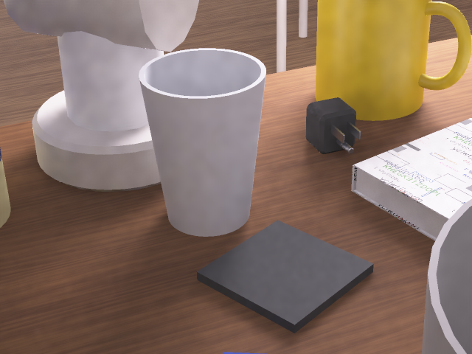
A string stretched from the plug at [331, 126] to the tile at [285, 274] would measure 15.8 cm.
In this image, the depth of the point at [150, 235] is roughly 54.8 cm.
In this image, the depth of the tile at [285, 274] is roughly 49.9 cm.
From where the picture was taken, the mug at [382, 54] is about 65.4 cm away.
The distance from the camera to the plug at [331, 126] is 62.2 cm.
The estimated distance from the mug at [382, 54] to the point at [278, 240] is 19.9 cm.
